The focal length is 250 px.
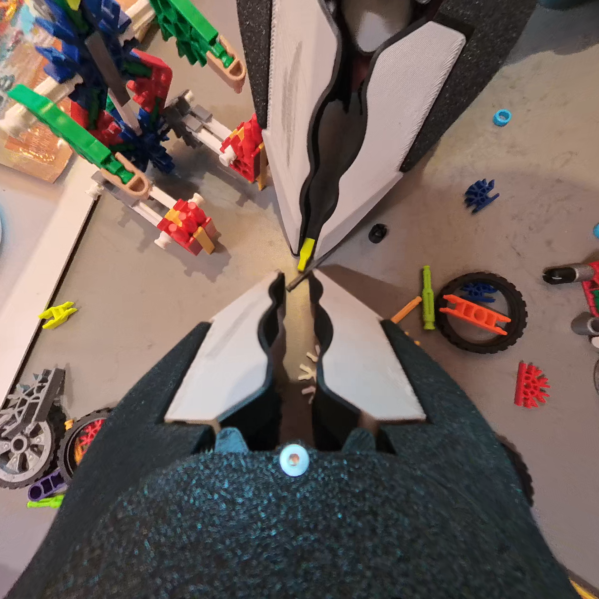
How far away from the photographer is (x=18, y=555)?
0.14 m

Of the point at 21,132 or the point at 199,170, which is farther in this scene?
the point at 199,170

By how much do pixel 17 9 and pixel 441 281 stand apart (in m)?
0.36

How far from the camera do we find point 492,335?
0.469 feet

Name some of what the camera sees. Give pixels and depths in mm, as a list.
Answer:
- red connector (531, 384): 134 mm
- black tyre (518, 311): 135 mm
- thin dark rod (296, 281): 153 mm
- white board (39, 259): 161 mm
- green rod (427, 301): 142 mm

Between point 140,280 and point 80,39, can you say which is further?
point 140,280

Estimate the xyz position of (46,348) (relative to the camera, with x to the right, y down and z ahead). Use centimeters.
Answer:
(-15.6, 3.0, 15.5)

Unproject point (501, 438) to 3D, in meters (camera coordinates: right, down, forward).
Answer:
(0.108, 0.074, 0.135)

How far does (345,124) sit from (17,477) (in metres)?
0.28

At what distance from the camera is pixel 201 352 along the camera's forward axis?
0.268ft

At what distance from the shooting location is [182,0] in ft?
0.31

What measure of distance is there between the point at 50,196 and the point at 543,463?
0.33 m

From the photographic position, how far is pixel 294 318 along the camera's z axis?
5.92 inches

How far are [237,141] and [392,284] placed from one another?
0.12m

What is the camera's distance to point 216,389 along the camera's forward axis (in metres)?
0.07

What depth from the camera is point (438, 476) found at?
5.2 cm

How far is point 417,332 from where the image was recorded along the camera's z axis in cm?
14.6

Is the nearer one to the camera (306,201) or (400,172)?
(400,172)
